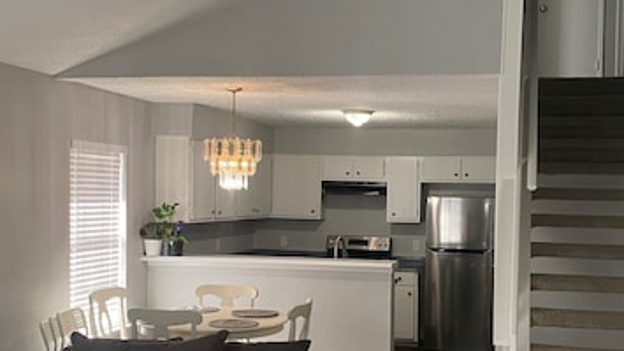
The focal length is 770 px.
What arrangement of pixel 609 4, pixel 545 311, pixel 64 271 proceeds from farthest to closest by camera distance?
pixel 609 4
pixel 64 271
pixel 545 311

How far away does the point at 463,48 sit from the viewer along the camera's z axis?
4.70 m

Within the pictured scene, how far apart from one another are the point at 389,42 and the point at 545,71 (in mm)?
2405

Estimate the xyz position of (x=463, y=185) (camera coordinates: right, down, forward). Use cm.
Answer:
(174, 11, 877)

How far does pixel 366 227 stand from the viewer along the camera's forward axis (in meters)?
9.07

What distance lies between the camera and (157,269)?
6607 millimetres

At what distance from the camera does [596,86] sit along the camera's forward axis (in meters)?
6.01

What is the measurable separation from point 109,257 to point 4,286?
135 cm

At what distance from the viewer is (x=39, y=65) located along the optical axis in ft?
16.6

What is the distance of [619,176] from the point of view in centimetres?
541

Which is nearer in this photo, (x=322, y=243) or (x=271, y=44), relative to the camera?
(x=271, y=44)

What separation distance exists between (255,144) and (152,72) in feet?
3.80

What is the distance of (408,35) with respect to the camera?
481 centimetres

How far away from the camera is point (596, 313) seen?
4439 millimetres

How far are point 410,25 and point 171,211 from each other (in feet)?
9.37

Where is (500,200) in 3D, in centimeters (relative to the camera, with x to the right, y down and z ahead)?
(87, 12, 350)

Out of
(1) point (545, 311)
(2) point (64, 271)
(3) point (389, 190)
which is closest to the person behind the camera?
(1) point (545, 311)

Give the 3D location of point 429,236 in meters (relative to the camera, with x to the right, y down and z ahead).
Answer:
(1.26, 0.65, 8.15)

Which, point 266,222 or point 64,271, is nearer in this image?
point 64,271

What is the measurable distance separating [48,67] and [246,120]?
3239mm

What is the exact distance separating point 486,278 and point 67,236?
4289 mm

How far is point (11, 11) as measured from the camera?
4.19 metres
